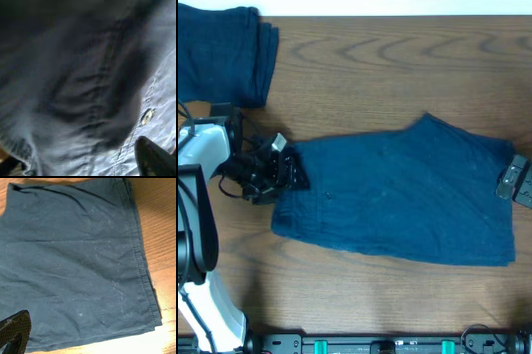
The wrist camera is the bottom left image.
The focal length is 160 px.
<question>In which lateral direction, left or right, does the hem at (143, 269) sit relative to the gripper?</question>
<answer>right</answer>
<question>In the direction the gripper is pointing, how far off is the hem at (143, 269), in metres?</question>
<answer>0.176 m</answer>
